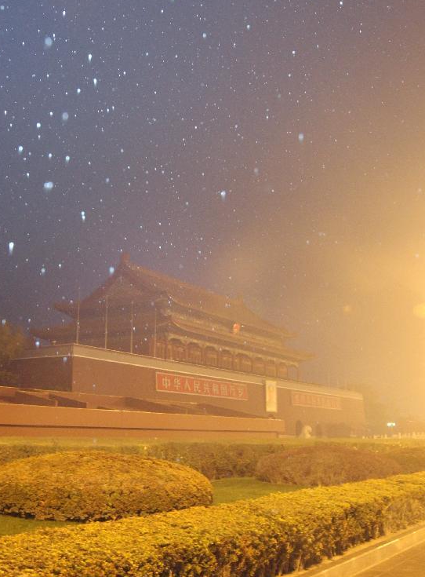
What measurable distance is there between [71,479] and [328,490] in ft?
10.4

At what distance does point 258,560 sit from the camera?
16.8 ft

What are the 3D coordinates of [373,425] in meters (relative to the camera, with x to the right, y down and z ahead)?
(16.97, 14.39, 67.20)

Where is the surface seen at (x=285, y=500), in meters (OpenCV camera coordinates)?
(0.76, 2.22, 6.67)

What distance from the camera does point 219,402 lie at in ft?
111

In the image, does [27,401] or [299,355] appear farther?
[299,355]

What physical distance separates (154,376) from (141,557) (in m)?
25.5

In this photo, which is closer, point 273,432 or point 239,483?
point 239,483

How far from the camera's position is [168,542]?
4.30 meters

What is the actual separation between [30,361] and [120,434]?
7.99 meters

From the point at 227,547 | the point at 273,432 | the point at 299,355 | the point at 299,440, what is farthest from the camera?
the point at 299,355

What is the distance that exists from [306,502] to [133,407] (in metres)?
19.2

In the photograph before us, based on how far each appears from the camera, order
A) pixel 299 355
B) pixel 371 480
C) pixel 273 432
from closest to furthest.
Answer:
pixel 371 480, pixel 273 432, pixel 299 355

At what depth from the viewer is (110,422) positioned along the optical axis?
20.1 meters

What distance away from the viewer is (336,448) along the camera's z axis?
14913 millimetres

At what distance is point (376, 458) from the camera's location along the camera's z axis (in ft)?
45.8

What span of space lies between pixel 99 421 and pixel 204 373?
44.2 feet

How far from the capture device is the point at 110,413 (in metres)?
20.2

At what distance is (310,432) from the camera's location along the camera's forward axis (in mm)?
41627

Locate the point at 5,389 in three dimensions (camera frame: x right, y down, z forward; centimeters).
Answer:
(-713, 348, 2167)

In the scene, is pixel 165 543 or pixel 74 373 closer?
pixel 165 543

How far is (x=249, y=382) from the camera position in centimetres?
3704

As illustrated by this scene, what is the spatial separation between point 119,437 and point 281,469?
771cm
